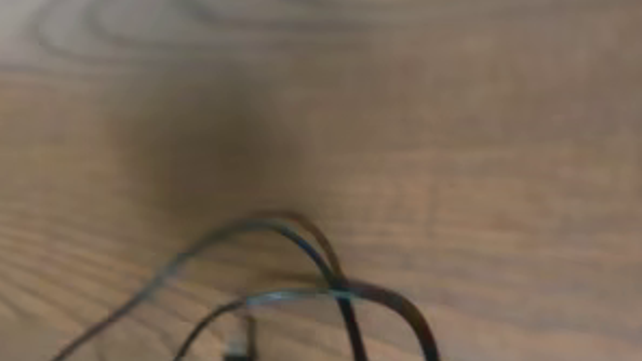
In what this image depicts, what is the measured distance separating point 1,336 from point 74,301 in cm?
9.8

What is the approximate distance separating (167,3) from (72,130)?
0.129 m

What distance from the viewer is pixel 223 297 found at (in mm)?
420

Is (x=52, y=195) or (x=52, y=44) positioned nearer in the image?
(x=52, y=195)

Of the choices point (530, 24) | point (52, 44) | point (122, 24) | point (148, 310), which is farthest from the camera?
point (52, 44)

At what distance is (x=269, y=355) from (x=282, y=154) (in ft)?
0.386

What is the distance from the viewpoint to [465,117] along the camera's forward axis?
35.4 cm

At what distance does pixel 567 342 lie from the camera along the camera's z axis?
298 millimetres

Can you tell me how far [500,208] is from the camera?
1.086 ft

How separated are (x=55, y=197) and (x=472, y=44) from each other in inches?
13.89

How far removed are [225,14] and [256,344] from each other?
224 millimetres

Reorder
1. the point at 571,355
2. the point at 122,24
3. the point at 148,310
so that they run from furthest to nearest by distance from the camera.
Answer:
the point at 122,24 → the point at 148,310 → the point at 571,355

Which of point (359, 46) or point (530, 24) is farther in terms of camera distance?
point (359, 46)

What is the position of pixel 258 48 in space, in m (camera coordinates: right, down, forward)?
(-0.040, -0.084, 0.454)

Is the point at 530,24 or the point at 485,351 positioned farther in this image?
the point at 530,24

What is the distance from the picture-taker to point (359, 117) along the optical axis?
1.287ft

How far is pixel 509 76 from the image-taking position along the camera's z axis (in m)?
0.345

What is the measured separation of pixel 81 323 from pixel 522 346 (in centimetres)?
32.1

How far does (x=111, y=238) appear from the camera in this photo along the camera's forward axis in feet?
1.629

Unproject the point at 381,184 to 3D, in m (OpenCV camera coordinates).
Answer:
(0.032, 0.003, 0.374)

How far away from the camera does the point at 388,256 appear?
36.0cm

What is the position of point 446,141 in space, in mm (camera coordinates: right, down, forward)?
(63, -19, 357)

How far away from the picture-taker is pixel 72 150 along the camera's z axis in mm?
551
